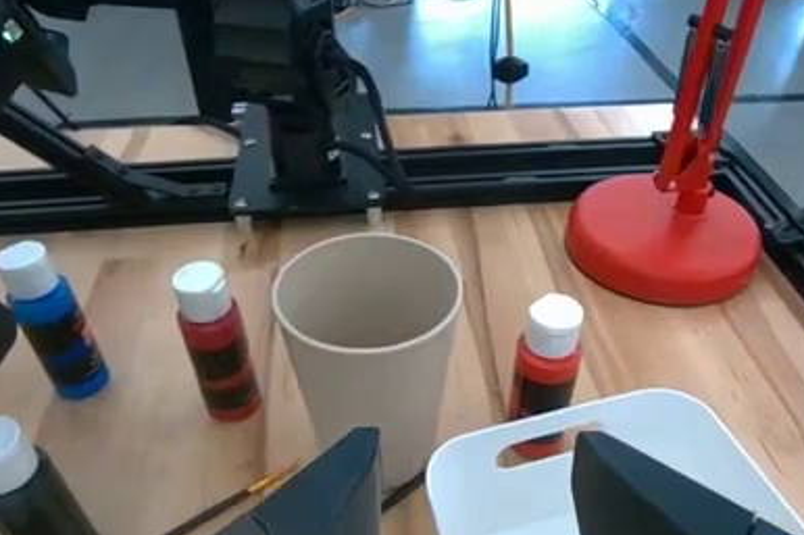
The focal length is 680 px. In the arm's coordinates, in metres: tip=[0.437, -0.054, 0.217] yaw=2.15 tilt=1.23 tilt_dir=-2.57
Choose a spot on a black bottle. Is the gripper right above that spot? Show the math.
Black bottle: pixel (26, 502)
Spot straight below the gripper: below the image
Offset right in the image ≈ -0.179 m
Offset up in the image ≈ 0.111 m
Image right, in the arm's axes = (cos(yaw), sin(yaw)) = (cos(2.15), sin(2.15)) = (-0.547, 0.837)
Image up, in the arm's axes = (-sin(yaw), cos(yaw)) = (-0.837, -0.547)
Move = offset right · image right + offset up · image up = -0.179 · (-0.547, 0.837) + 0.111 · (-0.837, -0.547) = (0.005, -0.211) m
Target = tip + move = (0.437, -0.054) + (0.005, -0.211) = (0.442, -0.265) m
Distance to move = √(0.005² + (-0.211)²) = 0.211 m
Lined up (within 0.02 m)? 0.211 ≥ 0.02, so no
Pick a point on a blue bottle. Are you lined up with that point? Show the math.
Blue bottle: pixel (46, 315)
Spot straight below the gripper: below the image
Offset right in the image ≈ -0.223 m
Offset up in the image ≈ 0.238 m
Image right, in the arm's axes = (cos(yaw), sin(yaw)) = (cos(2.15), sin(2.15)) = (-0.547, 0.837)
Image up, in the arm's axes = (-sin(yaw), cos(yaw)) = (-0.837, -0.547)
Move = offset right · image right + offset up · image up = -0.223 · (-0.547, 0.837) + 0.238 · (-0.837, -0.547) = (-0.077, -0.317) m
Target = tip + move = (0.437, -0.054) + (-0.077, -0.317) = (0.360, -0.371) m
Distance to move = √((-0.077)² + (-0.317)²) = 0.326 m
Lined up (within 0.02 m)? 0.326 ≥ 0.02, so no
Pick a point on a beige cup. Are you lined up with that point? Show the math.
Beige cup: pixel (367, 323)
Spot straight below the gripper: below the image
Offset right in the image ≈ -0.040 m
Offset up in the image ≈ 0.218 m
Image right, in the arm's axes = (cos(yaw), sin(yaw)) = (cos(2.15), sin(2.15)) = (-0.547, 0.837)
Image up, in the arm's axes = (-sin(yaw), cos(yaw)) = (-0.837, -0.547)
Move = offset right · image right + offset up · image up = -0.040 · (-0.547, 0.837) + 0.218 · (-0.837, -0.547) = (-0.161, -0.153) m
Target = tip + move = (0.437, -0.054) + (-0.161, -0.153) = (0.276, -0.207) m
Distance to move = √((-0.161)² + (-0.153)²) = 0.222 m
Lined up (within 0.02 m)? 0.222 ≥ 0.02, so no
